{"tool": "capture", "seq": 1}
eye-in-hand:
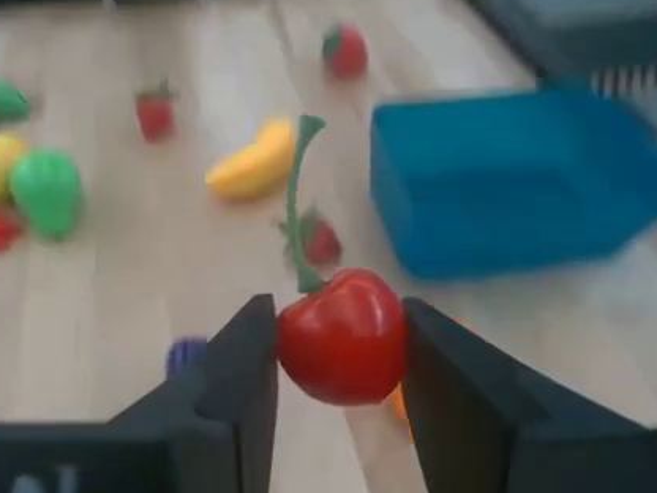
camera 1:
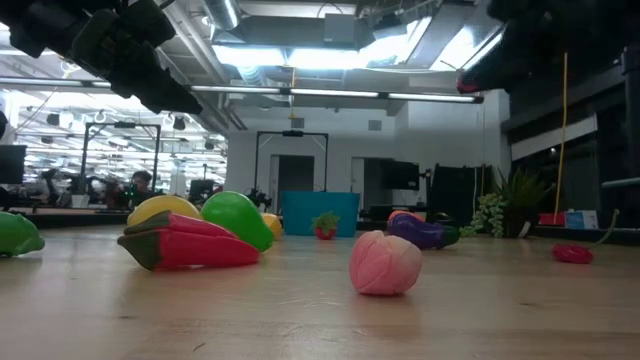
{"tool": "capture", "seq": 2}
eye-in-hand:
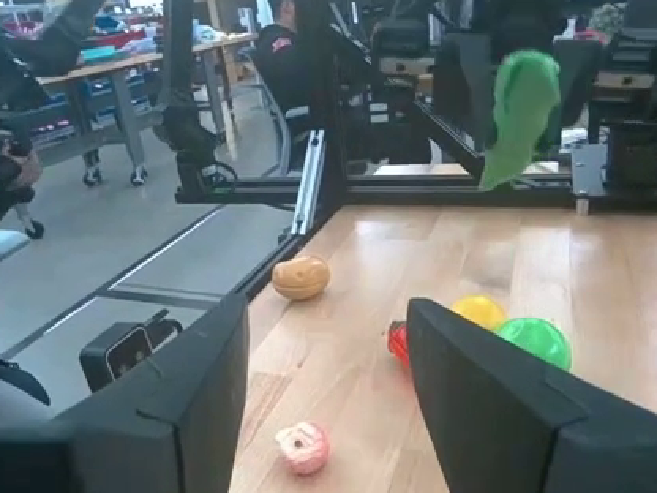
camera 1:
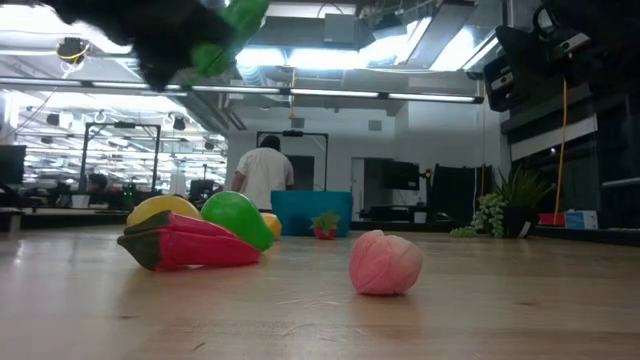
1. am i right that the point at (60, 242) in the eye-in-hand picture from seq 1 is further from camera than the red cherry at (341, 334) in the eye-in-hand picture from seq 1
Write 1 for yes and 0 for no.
1
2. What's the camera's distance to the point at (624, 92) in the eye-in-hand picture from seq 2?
21.3 inches
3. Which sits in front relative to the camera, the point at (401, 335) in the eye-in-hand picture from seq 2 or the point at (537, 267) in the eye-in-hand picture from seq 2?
the point at (401, 335) in the eye-in-hand picture from seq 2
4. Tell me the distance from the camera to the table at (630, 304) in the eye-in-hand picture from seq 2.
17.0 inches
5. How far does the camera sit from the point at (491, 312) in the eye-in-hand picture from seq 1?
14.1 inches
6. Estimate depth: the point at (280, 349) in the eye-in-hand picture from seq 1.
3.8 inches
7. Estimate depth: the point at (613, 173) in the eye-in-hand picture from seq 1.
15.7 inches
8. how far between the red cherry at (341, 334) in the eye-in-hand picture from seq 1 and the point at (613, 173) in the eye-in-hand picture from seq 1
15.0 inches
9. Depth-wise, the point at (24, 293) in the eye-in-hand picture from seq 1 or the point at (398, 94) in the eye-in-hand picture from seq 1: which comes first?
the point at (24, 293) in the eye-in-hand picture from seq 1
